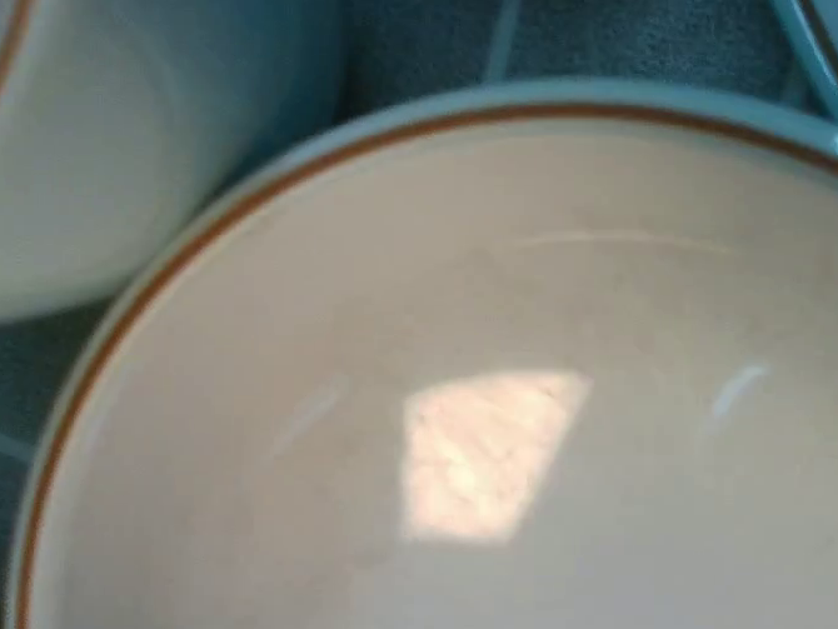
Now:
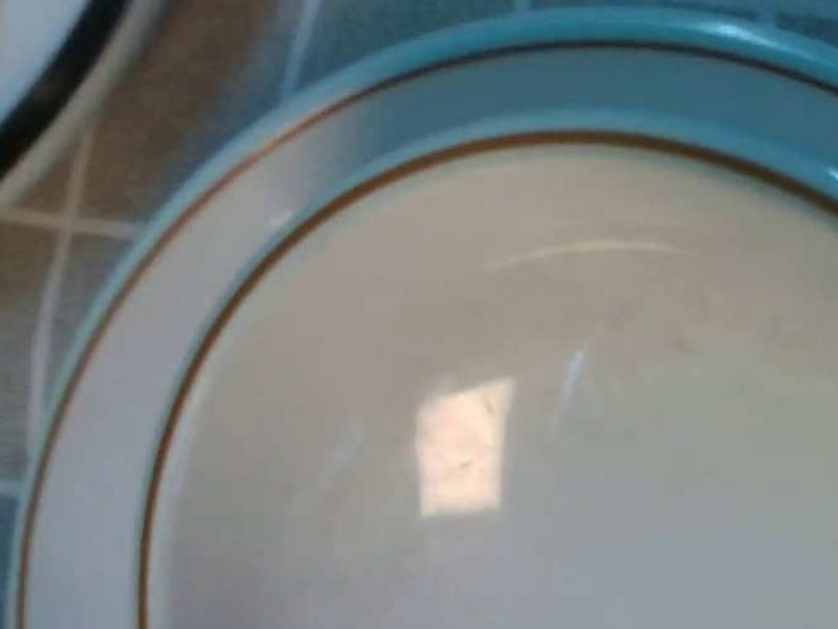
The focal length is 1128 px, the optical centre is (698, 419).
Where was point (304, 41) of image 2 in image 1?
out of view
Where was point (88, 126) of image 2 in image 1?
out of view
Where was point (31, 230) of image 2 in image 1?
out of view
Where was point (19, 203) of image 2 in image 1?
out of view
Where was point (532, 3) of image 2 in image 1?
out of view
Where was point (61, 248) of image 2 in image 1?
out of view
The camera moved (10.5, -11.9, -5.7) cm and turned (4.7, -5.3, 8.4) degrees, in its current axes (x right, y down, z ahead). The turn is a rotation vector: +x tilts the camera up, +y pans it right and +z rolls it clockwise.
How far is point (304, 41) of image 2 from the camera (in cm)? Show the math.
Match in image 1: out of view, so can't triangulate
Depth ≈ 18.9 cm
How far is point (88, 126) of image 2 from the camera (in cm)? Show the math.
Match in image 1: out of view, so can't triangulate
Depth ≈ 19.6 cm
